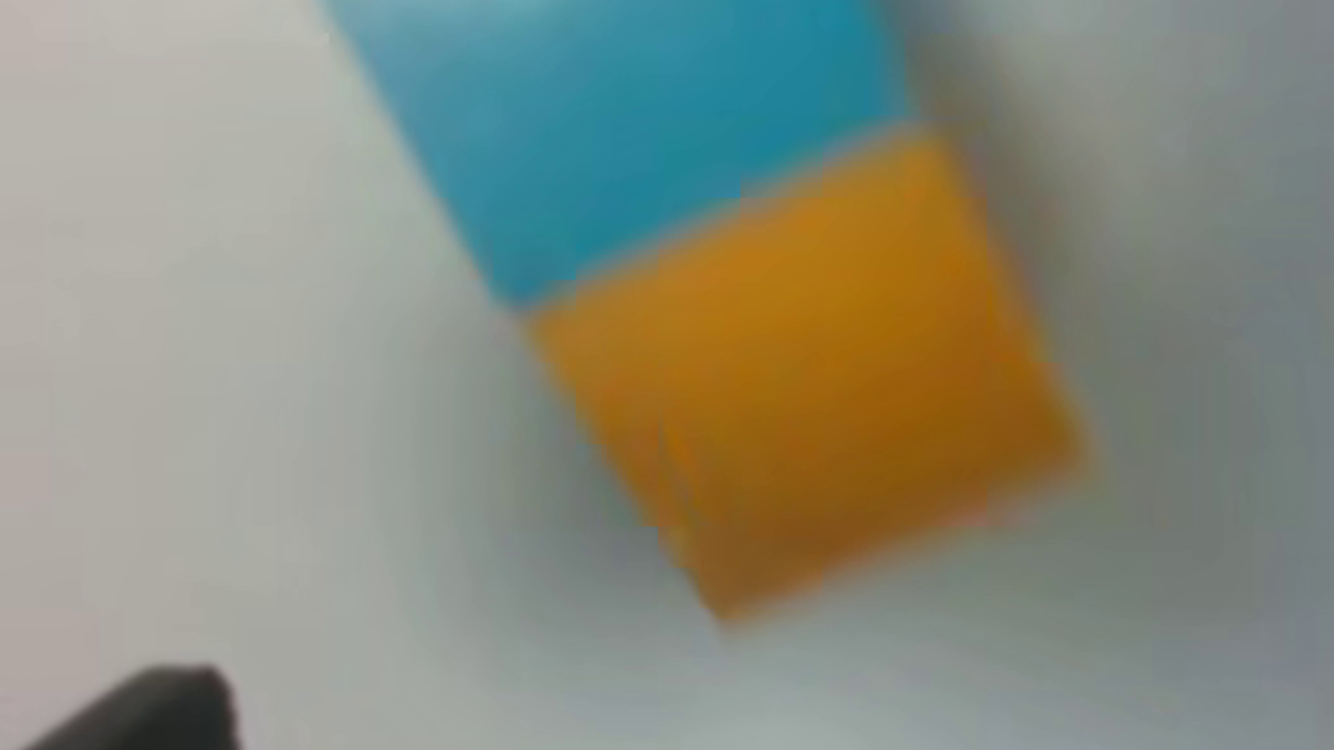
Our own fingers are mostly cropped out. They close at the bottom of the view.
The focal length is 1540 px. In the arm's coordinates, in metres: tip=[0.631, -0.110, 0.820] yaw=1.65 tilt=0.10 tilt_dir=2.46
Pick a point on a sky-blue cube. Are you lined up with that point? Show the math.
Sky-blue cube: at (618, 39)
Going straight down, the gripper lands at: (843, 557)
Error right in the image ≈ -0.019 m
Error up in the image ≈ 0.049 m
Image right, in the arm's axes = (cos(yaw), sin(yaw)) = (cos(1.65), sin(1.65)) = (-0.079, 0.997)
Image up, in the arm's axes = (-sin(yaw), cos(yaw)) = (-0.997, -0.079)
Move = error right × image right + error up × image up = -0.019 × (-0.079, 0.997) + 0.049 × (-0.997, -0.079) = (-0.047, -0.023) m
Target = tip + move = (0.631, -0.110) + (-0.047, -0.023) = (0.584, -0.133) m
Length of the move = √((-0.047)² + (-0.023)²) = 0.052 m
Lined up (within 0.02 m)? 0.052 ≥ 0.02, so no
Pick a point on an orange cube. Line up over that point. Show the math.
Orange cube: at (798, 376)
Going straight down, the gripper lands at: (843, 557)
Error right in the image ≈ -0.004 m
Error up in the image ≈ 0.018 m
Image right, in the arm's axes = (cos(yaw), sin(yaw)) = (cos(1.65), sin(1.65)) = (-0.079, 0.997)
Image up, in the arm's axes = (-sin(yaw), cos(yaw)) = (-0.997, -0.079)
Move = error right × image right + error up × image up = -0.004 × (-0.079, 0.997) + 0.018 × (-0.997, -0.079) = (-0.018, -0.005) m
Target = tip + move = (0.631, -0.110) + (-0.018, -0.005) = (0.613, -0.115) m
Length of the move = √((-0.018)² + (-0.005)²) = 0.019 m
Lined up before the move (within 0.02 m)? 0.019 < 0.02, so yes
